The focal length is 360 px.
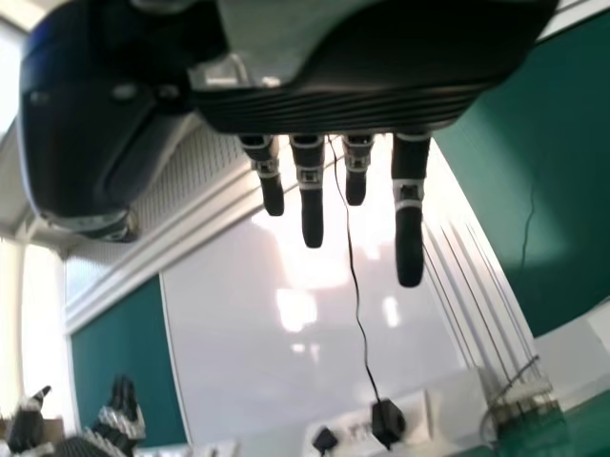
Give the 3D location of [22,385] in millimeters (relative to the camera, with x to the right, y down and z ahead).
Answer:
(-1186, 612, 1012)

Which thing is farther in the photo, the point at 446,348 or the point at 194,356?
the point at 194,356

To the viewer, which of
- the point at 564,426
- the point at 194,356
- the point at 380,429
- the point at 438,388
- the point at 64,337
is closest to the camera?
the point at 564,426

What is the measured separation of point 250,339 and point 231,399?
153 millimetres

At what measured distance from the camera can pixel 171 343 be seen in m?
0.896

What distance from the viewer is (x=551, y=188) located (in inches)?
21.04

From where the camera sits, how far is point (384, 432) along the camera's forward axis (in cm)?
44.7

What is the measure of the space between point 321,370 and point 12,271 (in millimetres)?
1373

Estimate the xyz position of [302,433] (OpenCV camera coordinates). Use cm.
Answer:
(-4.2, 37.9, 60.5)

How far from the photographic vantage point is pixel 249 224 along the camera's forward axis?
2.788 ft

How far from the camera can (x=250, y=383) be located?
74.3 cm

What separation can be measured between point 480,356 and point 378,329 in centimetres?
18.7

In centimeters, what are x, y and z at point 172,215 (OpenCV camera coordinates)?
(-44.3, -4.0, 99.3)

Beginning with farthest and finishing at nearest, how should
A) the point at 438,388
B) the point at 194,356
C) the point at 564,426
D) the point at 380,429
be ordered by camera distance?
the point at 194,356
the point at 438,388
the point at 380,429
the point at 564,426

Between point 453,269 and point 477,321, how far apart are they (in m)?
0.097

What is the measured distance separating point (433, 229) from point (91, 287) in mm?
1233

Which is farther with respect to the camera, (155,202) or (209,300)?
(155,202)

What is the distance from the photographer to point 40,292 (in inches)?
49.16

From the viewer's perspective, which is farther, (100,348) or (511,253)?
(100,348)

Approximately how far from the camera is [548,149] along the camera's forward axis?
0.553 meters

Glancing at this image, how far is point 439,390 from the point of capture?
20.27 inches

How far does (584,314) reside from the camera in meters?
0.446

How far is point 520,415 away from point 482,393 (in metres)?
0.081
